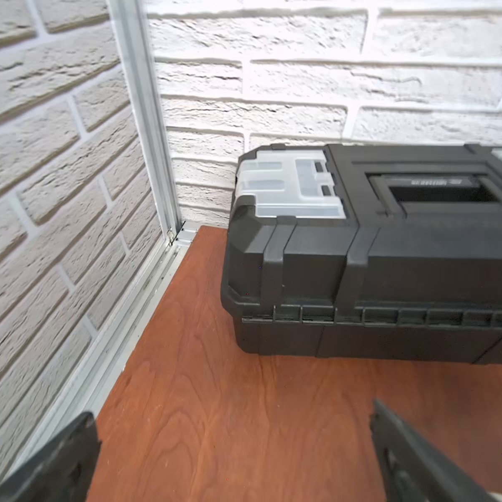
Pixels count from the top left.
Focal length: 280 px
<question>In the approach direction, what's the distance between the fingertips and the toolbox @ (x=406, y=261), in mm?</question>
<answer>approximately 145 mm</answer>
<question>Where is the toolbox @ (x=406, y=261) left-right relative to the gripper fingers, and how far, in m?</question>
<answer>0.14 m to the right</answer>
